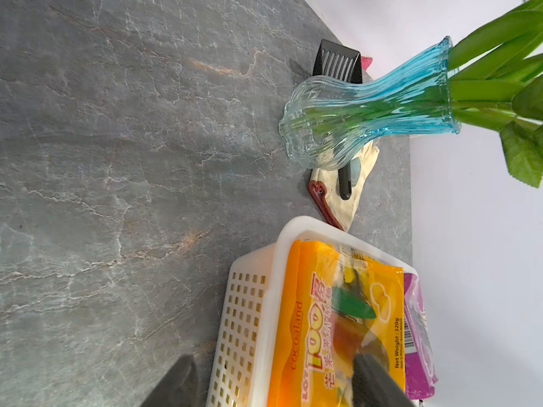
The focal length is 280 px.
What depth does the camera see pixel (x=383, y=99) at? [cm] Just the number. 30
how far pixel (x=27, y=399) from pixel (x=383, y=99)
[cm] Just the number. 37
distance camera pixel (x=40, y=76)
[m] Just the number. 0.19
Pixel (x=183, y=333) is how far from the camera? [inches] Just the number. 10
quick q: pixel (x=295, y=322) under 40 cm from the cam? Yep.
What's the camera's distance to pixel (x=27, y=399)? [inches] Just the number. 7
